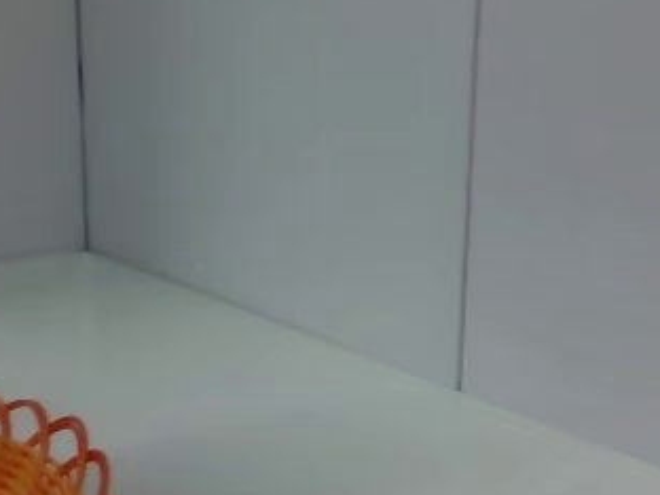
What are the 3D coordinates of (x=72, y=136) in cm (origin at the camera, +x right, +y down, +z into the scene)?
(-18.9, -8.2, 93.5)

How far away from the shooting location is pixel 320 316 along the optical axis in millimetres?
747

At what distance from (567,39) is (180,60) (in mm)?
316

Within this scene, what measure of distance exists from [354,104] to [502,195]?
0.375 ft

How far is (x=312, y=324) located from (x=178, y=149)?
0.165 metres

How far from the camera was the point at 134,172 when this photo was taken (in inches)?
34.91

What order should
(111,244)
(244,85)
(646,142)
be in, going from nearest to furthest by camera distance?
(646,142) → (244,85) → (111,244)

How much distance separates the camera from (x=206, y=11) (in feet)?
2.599

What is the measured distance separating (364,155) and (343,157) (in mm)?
18

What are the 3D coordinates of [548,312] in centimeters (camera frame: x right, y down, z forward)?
(10.2, 3.0, 60.9)

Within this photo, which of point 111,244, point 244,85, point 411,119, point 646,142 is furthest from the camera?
point 111,244

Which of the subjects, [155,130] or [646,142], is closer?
[646,142]

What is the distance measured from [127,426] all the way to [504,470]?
178 mm

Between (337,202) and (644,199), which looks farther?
(337,202)

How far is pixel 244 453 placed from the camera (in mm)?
577

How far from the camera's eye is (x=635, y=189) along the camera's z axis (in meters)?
0.561

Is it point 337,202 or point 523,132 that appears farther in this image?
point 337,202

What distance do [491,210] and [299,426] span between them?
0.140 meters

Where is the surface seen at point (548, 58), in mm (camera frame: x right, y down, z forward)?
(97, -85, 588)

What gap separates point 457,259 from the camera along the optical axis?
0.651 meters

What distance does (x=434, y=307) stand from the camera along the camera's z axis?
670 mm

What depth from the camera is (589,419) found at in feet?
1.969

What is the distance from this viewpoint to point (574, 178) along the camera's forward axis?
1.923 feet
